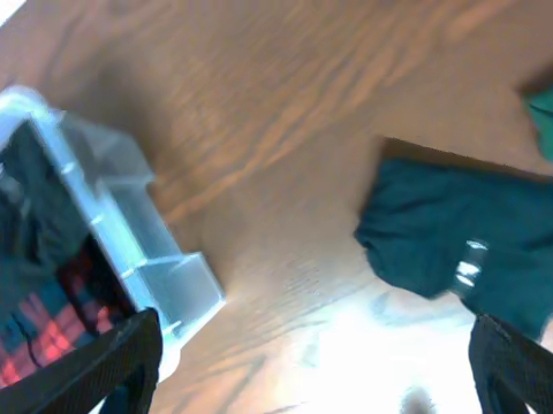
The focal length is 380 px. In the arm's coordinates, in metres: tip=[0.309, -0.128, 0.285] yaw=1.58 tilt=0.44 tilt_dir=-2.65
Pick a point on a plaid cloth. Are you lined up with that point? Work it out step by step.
Plaid cloth: pixel (2, 349)
Going straight down, the gripper lands at: (376, 231)
Offset right in the image ≈ -0.338 m
Offset up in the image ≈ -0.112 m
Image right, in the arm's axes = (cos(yaw), sin(yaw)) = (cos(1.58), sin(1.58)) = (-0.009, 1.000)
Image up, in the arm's axes = (-sin(yaw), cos(yaw)) = (-1.000, -0.009)
Move = offset right × image right + offset up × image up = -0.338 × (-0.009, 1.000) + (-0.112) × (-1.000, -0.009) = (0.115, -0.337) m
Target = tip + move = (0.309, -0.128) + (0.115, -0.337) = (0.424, -0.465) m
Length of the move = √(0.115² + (-0.337)²) = 0.356 m
Lined up (within 0.02 m)? 0.356 ≥ 0.02, so no
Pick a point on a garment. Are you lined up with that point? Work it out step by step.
Garment: pixel (545, 230)
Going straight down, the gripper lands at: (376, 231)
Offset right in the image ≈ 0.149 m
Offset up in the image ≈ 0.005 m
Image right, in the arm's axes = (cos(yaw), sin(yaw)) = (cos(1.58), sin(1.58)) = (-0.009, 1.000)
Image up, in the arm's axes = (-sin(yaw), cos(yaw)) = (-1.000, -0.009)
Move = offset right × image right + offset up × image up = 0.149 × (-0.009, 1.000) + 0.005 × (-1.000, -0.009) = (-0.006, 0.149) m
Target = tip + move = (0.309, -0.128) + (-0.006, 0.149) = (0.303, 0.021) m
Length of the move = √((-0.006)² + 0.149²) = 0.149 m
Lined up (within 0.02 m)? 0.149 ≥ 0.02, so no
